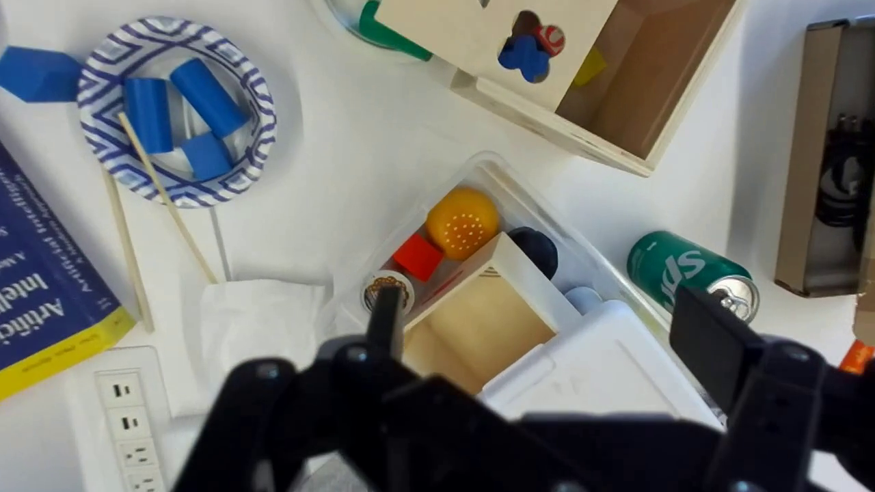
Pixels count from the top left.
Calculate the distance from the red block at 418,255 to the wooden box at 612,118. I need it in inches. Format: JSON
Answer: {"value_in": 8}
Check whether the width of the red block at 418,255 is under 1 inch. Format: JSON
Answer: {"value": false}
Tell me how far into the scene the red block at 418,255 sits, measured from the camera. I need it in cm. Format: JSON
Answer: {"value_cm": 45}
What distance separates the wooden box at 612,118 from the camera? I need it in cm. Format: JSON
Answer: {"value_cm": 43}
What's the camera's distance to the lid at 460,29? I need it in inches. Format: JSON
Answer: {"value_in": 13}
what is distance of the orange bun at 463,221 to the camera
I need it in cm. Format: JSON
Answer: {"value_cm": 46}
